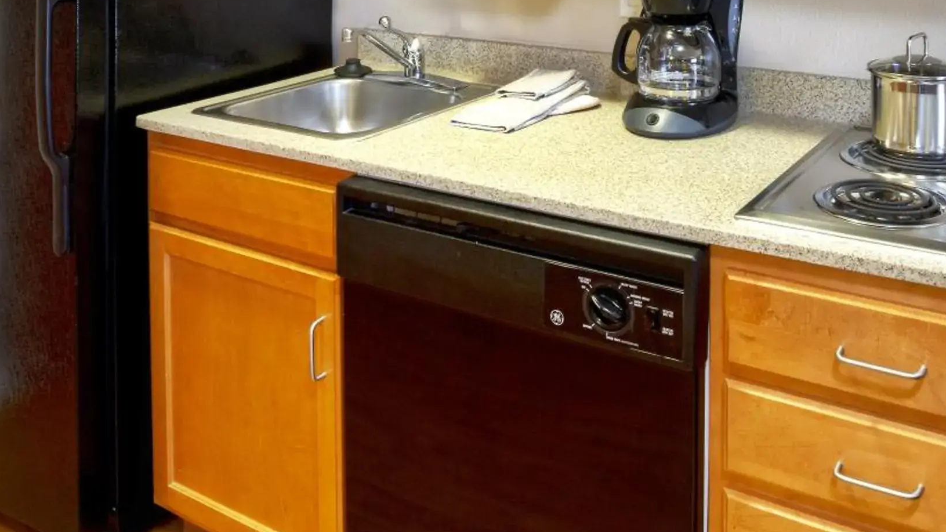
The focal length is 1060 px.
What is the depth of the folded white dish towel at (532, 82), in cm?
204.9
